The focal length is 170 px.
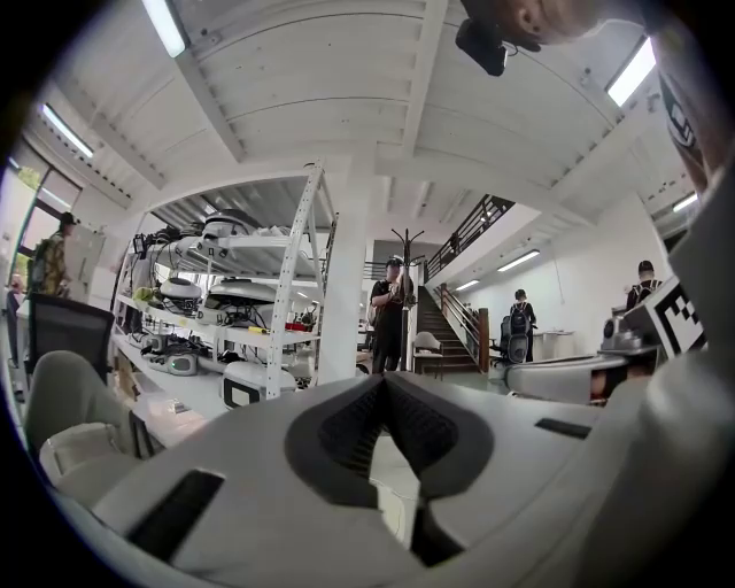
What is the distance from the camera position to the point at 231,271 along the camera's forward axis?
45.04 inches

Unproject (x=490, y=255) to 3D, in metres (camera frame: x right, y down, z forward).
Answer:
(2.506, -0.777, 3.346)

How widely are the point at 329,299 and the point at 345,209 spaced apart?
655mm

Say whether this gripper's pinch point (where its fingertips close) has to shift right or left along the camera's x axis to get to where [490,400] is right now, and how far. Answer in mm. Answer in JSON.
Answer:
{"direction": "right", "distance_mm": 45}

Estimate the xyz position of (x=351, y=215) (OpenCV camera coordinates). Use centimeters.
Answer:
(-17.1, -53.5, 115.6)

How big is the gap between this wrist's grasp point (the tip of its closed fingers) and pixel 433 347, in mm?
2723

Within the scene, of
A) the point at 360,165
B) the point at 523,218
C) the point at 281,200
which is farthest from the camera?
the point at 523,218

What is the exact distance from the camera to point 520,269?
3.156m

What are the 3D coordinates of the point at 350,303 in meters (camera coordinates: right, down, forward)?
(-0.152, 0.077, 1.024)

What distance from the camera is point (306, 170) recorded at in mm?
737

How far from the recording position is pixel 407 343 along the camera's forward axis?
50.81 inches

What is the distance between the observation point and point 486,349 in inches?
111.26

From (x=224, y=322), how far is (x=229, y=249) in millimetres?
323

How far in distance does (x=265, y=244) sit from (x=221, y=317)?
0.378 m

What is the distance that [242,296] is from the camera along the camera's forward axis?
29.10 inches

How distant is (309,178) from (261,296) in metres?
0.657

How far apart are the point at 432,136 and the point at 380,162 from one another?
542 millimetres

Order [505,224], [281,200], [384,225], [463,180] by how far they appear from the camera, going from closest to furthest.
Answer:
[281,200] → [463,180] → [505,224] → [384,225]

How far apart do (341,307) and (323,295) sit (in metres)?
0.153

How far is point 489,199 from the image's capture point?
329.8cm

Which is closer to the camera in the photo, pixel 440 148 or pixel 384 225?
pixel 440 148

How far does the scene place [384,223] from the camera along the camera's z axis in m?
6.685

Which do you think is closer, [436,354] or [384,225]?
[436,354]

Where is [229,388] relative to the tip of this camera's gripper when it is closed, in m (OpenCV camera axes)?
(-0.664, 0.384, 0.462)

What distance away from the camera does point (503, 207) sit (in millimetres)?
2788

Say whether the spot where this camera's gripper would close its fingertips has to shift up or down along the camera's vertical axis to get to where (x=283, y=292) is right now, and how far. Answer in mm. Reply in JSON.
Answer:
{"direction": "up", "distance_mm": 49}

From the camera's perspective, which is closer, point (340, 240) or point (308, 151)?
point (340, 240)
